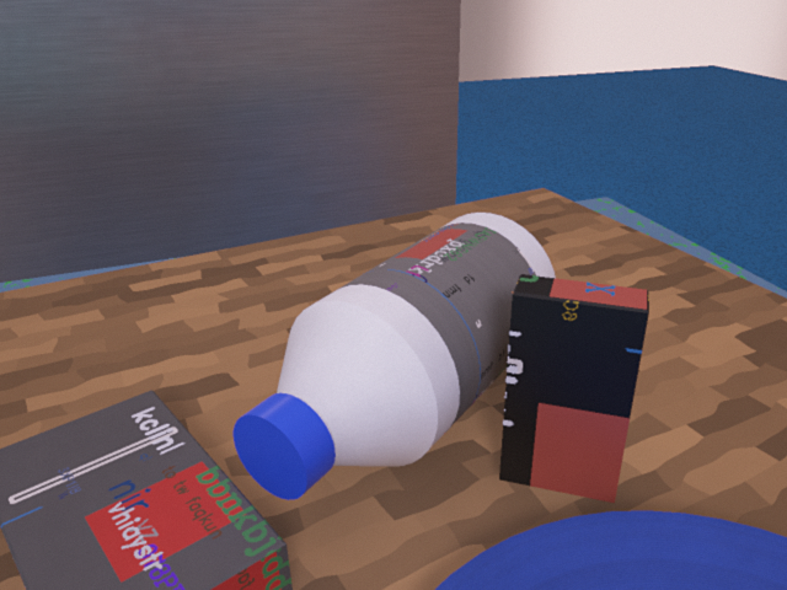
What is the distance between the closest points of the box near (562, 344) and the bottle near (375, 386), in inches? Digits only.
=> 0.4
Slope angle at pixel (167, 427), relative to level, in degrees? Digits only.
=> 0
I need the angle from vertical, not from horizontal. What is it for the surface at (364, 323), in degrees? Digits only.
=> 53
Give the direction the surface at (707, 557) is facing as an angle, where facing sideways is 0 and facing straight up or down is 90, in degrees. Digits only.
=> 68
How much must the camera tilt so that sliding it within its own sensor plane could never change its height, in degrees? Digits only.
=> 62
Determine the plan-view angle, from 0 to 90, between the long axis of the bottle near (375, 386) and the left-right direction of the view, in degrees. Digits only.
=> 55
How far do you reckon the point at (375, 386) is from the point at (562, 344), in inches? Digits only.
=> 2.3
